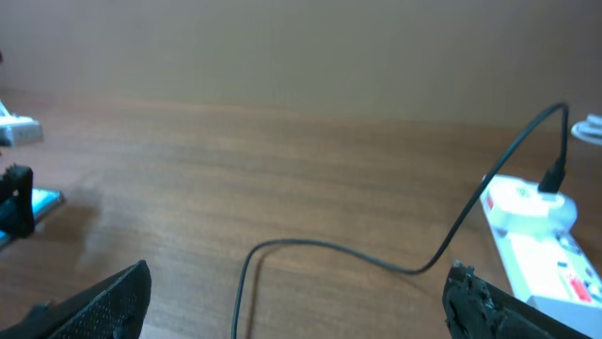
How far is the socket at x=536, y=235 from the end of the gripper fingers? I need it in cm. Tell me briefly.
Answer: Estimated at 29.2cm.
how far left or right do the fingers have to go to be in line with the charger at x=329, y=247
I need it in cm. Tell me briefly.
Answer: 3.1cm right.
From the fingertips, how far forward (along the gripper axis) is the charger at x=329, y=247? I need it in cm. Tell me briefly.
Answer: 17.9cm ahead.
